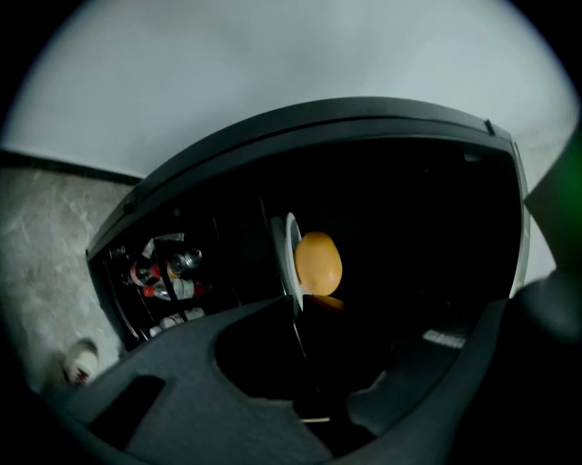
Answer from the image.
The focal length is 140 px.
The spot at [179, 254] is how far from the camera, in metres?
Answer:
About 0.288 metres.
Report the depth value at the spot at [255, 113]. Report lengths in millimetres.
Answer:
Close to 286 millimetres.
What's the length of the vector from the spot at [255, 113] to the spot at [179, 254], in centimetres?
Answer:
41.5 centimetres
